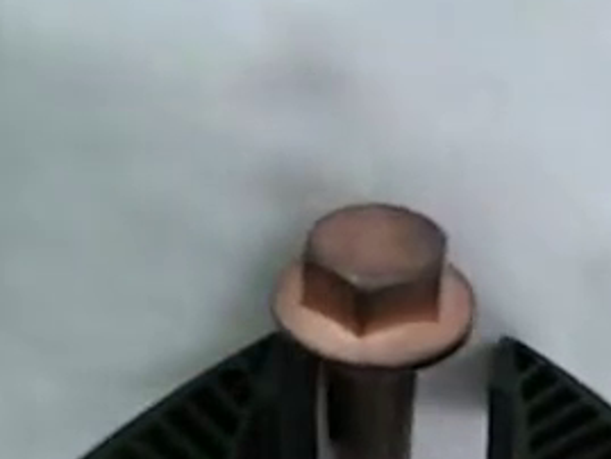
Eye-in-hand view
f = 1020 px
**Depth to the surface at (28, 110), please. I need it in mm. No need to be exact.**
109 mm

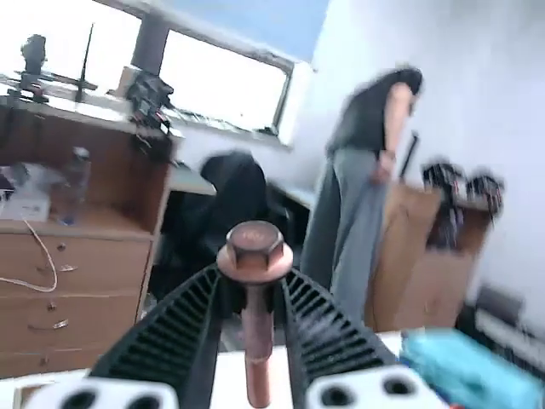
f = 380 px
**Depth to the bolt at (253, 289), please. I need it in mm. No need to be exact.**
114 mm

